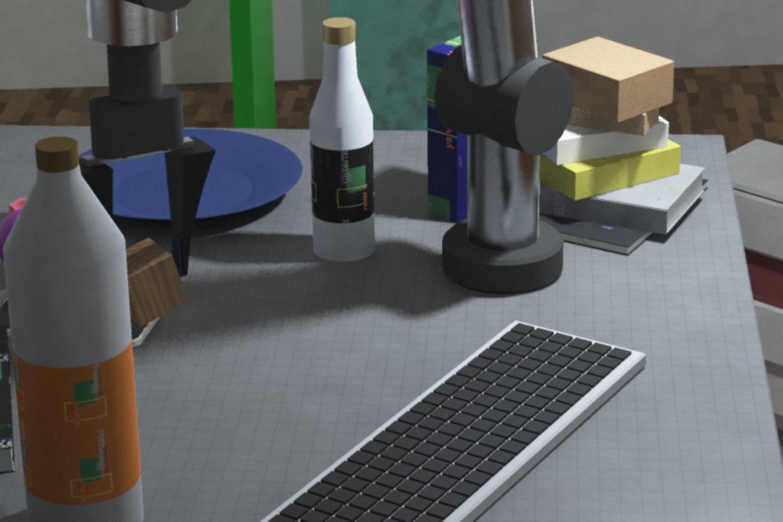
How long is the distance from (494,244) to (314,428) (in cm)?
32.1

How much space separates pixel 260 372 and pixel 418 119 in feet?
9.355

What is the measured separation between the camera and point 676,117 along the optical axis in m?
4.896

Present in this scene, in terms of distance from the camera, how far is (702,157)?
2.378 m

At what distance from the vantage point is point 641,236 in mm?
2169

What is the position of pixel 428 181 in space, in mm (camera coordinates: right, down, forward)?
(37, -80, 2231)

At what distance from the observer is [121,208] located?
2255mm

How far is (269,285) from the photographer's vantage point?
2100 mm

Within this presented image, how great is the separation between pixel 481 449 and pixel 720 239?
50.7 cm

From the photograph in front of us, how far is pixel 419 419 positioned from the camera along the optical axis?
5.979 ft

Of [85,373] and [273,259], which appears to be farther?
[273,259]

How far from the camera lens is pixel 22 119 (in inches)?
194.27

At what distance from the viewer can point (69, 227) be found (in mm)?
1582

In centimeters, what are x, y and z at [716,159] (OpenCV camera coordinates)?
(34.5, -10.8, 237.2)

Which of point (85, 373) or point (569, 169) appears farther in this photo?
point (569, 169)

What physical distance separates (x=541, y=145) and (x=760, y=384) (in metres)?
0.304

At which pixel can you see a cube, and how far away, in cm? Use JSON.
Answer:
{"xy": [152, 282], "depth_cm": 173.2}

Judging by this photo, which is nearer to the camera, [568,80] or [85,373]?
[85,373]
